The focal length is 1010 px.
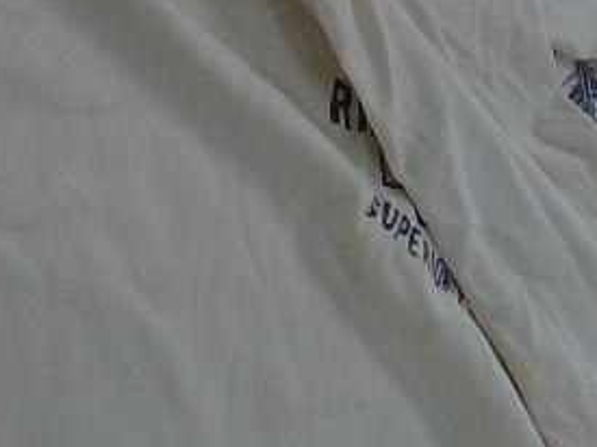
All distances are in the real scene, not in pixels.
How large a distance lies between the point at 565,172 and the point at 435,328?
10.3 centimetres

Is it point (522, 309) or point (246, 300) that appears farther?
point (522, 309)

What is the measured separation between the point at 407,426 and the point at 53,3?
174 mm

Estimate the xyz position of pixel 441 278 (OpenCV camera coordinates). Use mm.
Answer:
(47, 18, 334)

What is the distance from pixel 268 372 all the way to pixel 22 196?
0.091 m

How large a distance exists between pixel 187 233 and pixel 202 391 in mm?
44

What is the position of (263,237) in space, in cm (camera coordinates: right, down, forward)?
(-1.0, 0.4, 29.8)

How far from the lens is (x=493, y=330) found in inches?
13.78

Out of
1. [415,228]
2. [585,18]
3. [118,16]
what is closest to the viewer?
[118,16]

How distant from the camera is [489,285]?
34.4 centimetres

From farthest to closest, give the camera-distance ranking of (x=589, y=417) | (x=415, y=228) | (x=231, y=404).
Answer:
(x=589, y=417) → (x=415, y=228) → (x=231, y=404)

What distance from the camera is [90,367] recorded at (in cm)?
25.9

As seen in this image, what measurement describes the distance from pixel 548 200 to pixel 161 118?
0.156 m

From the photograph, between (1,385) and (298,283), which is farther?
(298,283)

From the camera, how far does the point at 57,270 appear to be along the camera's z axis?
25.5cm

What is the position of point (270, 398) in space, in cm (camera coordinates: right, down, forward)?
(-0.8, 5.1, 29.7)

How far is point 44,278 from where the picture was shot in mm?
252

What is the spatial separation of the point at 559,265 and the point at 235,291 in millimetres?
138

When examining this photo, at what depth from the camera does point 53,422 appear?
0.252 meters

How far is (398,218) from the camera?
0.318 meters

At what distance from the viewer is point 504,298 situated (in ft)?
1.142

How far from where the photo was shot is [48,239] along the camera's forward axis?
25.3cm

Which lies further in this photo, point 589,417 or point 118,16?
point 589,417
